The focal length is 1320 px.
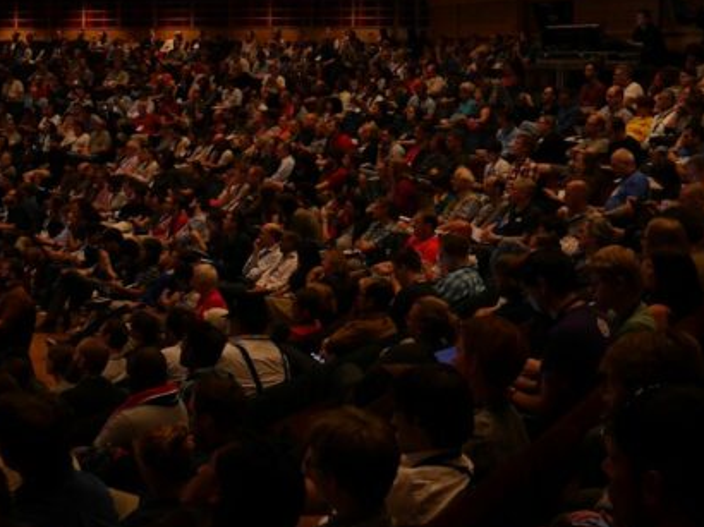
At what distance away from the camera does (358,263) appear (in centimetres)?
677

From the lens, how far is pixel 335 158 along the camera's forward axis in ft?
33.6

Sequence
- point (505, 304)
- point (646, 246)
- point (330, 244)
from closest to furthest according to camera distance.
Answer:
point (646, 246) → point (505, 304) → point (330, 244)

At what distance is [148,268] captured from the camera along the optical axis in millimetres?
8254

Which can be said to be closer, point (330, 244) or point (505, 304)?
point (505, 304)

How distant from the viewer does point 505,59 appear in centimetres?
1279

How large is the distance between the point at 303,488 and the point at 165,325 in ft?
12.8

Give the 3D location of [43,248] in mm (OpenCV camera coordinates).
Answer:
(-2065, -95, 8707)

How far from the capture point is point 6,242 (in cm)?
867

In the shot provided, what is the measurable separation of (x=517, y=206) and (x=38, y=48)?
12.1 meters

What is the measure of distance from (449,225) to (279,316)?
1737 mm

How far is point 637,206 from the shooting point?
253 inches

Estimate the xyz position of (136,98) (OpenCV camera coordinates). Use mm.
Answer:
(-2415, -1853, 14638)

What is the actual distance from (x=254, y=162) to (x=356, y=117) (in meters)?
1.47

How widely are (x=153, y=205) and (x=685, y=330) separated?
687 cm

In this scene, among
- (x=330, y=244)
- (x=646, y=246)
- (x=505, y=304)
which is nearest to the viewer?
(x=646, y=246)

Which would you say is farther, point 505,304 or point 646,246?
point 505,304

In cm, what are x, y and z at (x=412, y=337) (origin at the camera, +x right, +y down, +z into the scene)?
(18, 23, 423)

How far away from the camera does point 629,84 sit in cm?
1002

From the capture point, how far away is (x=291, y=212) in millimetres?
8399

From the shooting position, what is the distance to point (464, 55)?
543 inches

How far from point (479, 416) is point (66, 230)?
7.18 metres
